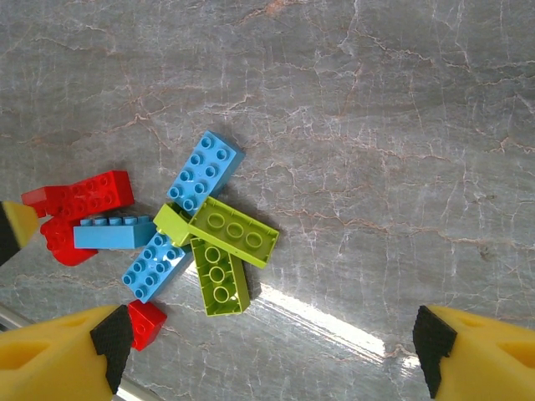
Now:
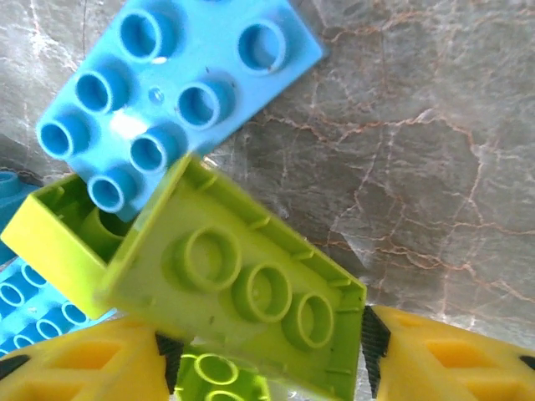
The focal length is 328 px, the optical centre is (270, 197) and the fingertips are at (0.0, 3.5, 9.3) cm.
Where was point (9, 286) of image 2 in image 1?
[147, 250]
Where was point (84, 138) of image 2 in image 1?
[181, 191]
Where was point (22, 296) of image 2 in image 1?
[151, 253]
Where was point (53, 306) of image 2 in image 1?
[163, 254]
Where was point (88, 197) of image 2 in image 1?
[180, 208]
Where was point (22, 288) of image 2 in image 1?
[152, 249]
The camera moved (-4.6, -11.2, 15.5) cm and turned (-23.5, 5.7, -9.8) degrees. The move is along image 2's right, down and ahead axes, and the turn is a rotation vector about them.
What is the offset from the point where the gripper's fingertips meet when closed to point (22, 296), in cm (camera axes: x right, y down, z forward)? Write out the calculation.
Same point in image 1: (151, 253)
Lens distortion: small
With the camera's turn undone = (151, 253) rotated by (23.5, -5.7, 9.8) degrees = (112, 90)
Disparity in y = 90 - 296 = -206 px
Pixels from centre = 90 - 197 = -107 px
Depth = (focal length * move down - pixels from centre * move ahead) / disparity = (328 * (-11.2) - (-107) * 15.5) / (-206) = (-3673.6 - (-1658.5)) / (-206) = -2015.1 / (-206) = 9.8 cm
Right of the camera = (x - centre x) * depth / focal length = (22 - 270) * 9.8 / 328 = -7.4 cm
Down from the camera = (y - centre y) * depth / focal length = (296 - 197) * 9.8 / 328 = 3.0 cm
Offset = (right, down, depth) - fingertips = (-7.4, 3.0, 9.8) - (0.0, 3.5, 9.3) = (-7.4, -0.5, 0.5) cm
Between the fingers? no
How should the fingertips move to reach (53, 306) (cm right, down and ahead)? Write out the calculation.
Same point in image 1: (163, 254)
Lens distortion: small
With the camera's turn undone = (163, 254) rotated by (23.5, -5.7, 9.8) degrees = (125, 94)
Disparity in y = 94 - 306 = -212 px
Pixels from centre = 94 - 197 = -103 px
Depth = (focal length * move down - pixels from centre * move ahead) / disparity = (328 * (-11.2) - (-103) * 15.5) / (-212) = (-3673.6 - (-1596.5)) / (-212) = -2077.1 / (-212) = 9.8 cm
Right of the camera = (x - centre x) * depth / focal length = (53 - 270) * 9.8 / 328 = -6.5 cm
Down from the camera = (y - centre y) * depth / focal length = (306 - 197) * 9.8 / 328 = 3.3 cm
Offset = (right, down, depth) - fingertips = (-6.5, 3.3, 9.8) - (0.0, 3.5, 9.3) = (-6.5, -0.2, 0.5) cm
Between the fingers? no
